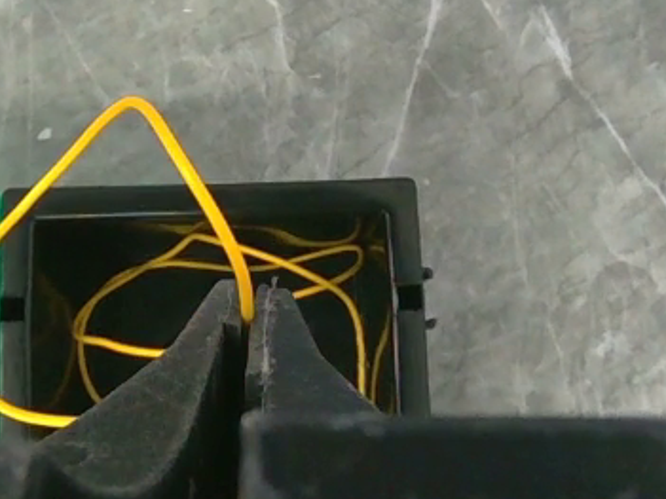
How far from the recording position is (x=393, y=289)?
235 mm

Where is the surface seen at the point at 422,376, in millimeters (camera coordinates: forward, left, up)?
(232, -24, -35)

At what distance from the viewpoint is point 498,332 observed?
31.6 centimetres

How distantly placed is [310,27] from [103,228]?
135 millimetres

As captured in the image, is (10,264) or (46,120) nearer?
(10,264)

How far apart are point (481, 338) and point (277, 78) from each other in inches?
5.03

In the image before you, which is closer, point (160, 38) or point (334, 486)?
point (334, 486)

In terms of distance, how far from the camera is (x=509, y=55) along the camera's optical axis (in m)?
0.33

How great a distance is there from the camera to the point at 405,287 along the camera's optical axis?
9.25 inches

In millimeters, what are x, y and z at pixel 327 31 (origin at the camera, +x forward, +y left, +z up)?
(330, 3, 88)

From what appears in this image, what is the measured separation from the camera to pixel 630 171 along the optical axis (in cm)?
33.0

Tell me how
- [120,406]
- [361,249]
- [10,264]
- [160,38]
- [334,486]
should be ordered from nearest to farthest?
1. [334,486]
2. [120,406]
3. [10,264]
4. [361,249]
5. [160,38]

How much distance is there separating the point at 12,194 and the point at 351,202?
0.10 m

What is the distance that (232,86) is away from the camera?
32.3 centimetres

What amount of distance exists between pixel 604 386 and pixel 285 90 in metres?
0.17

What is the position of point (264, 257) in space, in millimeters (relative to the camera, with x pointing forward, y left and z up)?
(294, 25, -2)

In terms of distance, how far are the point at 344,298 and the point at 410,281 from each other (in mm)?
76

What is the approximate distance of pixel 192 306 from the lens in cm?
30.1

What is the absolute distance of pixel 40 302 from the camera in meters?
0.23

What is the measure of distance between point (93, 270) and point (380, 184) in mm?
105

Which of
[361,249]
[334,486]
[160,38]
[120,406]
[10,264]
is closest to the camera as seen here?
[334,486]

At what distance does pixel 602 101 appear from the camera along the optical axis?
33.4cm
